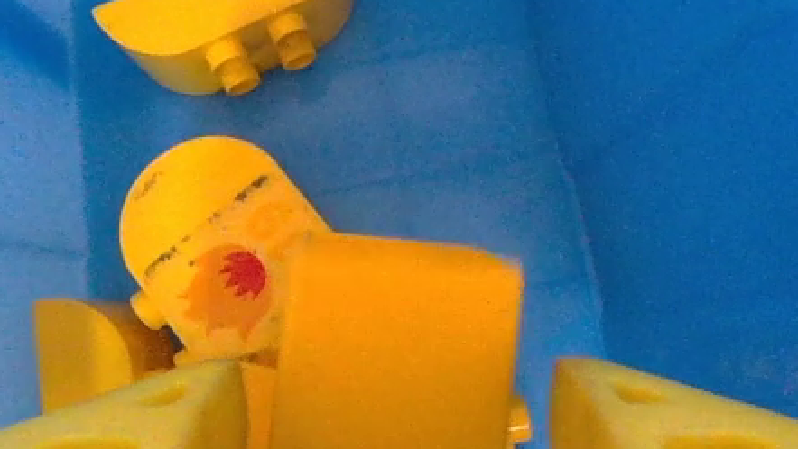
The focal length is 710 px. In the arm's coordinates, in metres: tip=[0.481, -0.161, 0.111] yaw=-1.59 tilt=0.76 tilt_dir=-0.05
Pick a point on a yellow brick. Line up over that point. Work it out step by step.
Yellow brick: pixel (401, 318)
Where the gripper would land: (396, 398)
Error right in the image ≈ 0.001 m
Error up in the image ≈ 0.010 m
Image right, in the arm's axes = (cos(yaw), sin(yaw)) = (cos(-1.59), sin(-1.59)) = (-0.019, -1.000)
Image up, in the arm's axes = (-sin(yaw), cos(yaw)) = (1.000, -0.019)
Move = error right × image right + error up × image up = 0.001 × (-0.019, -1.000) + 0.010 × (1.000, -0.019) = (0.010, -0.001) m
New position = tip + move = (0.481, -0.161) + (0.010, -0.001) = (0.491, -0.162) m
Distance to move = √(0.010² + (-0.001)²) = 0.010 m
Lined up before the move (within 0.02 m)? 0.010 < 0.02, so yes
